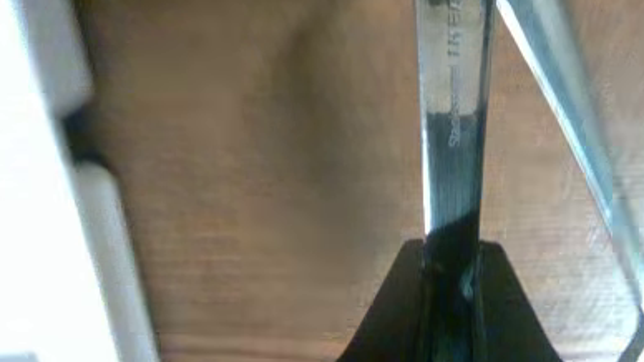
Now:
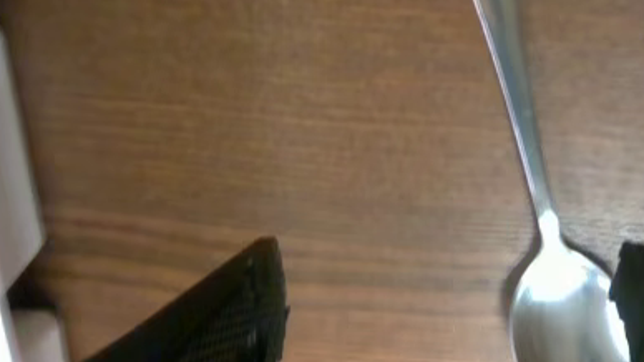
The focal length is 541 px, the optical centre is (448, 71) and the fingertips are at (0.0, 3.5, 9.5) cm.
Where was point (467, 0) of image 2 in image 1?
[539, 96]
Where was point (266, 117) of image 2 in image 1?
[361, 230]
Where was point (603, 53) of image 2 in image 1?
out of view
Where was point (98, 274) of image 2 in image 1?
out of view
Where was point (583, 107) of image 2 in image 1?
out of view
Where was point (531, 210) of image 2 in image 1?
[632, 290]
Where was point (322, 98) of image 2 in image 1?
[411, 207]
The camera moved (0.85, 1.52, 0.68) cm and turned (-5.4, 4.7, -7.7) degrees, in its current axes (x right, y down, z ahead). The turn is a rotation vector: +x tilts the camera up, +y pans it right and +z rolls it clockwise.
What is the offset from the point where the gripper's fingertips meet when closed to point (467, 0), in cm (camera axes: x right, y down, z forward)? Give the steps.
In image 1: (539, 96)
Lens distortion: small
Without the rotation = (539, 96) rotated by (5.4, -4.7, 7.7) degrees = (493, 54)
Shift in y = 54 - 0 = 54 px
Pixels from centre = 54 - 71 = -17 px
Depth = (focal length · move down - pixels from centre · move ahead) / shift = (541 · 1.52 - (-17) · 0.68) / 54 = (822.32 - (-11.56)) / 54 = 833.88 / 54 = 15.4 cm
Right of the camera = (x - centre x) · depth / focal length = (467 - 448) · 15.4 / 541 = 0.5 cm
Down from the camera = (y - centre y) · depth / focal length = (0 - 71) · 15.4 / 541 = -2.0 cm
Offset = (right, down, depth) - fingertips = (0.5, -2.0, 15.4) - (0.0, 3.5, 9.5) = (0.5, -5.5, 5.9) cm
Between the fingers? no
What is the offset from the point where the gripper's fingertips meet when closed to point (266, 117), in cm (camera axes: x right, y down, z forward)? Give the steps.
In image 1: (361, 230)
Lens distortion: small
Without the rotation = (361, 230) rotated by (5.4, -4.7, 7.7) degrees = (300, 163)
Shift in y = 163 - 117 = 46 px
Pixels from centre = 163 - 71 = 92 px
Depth = (focal length · move down - pixels from centre · move ahead) / shift = (541 · 1.52 - 92 · 0.68) / 46 = (822.32 - 62.56) / 46 = 759.76 / 46 = 16.5 cm
Right of the camera = (x - centre x) · depth / focal length = (266 - 448) · 16.5 / 541 = -5.6 cm
Down from the camera = (y - centre y) · depth / focal length = (117 - 71) · 16.5 / 541 = 1.4 cm
Offset = (right, down, depth) - fingertips = (-5.6, 1.4, 16.5) - (0.0, 3.5, 9.5) = (-5.6, -2.1, 7.0) cm
Between the fingers? no
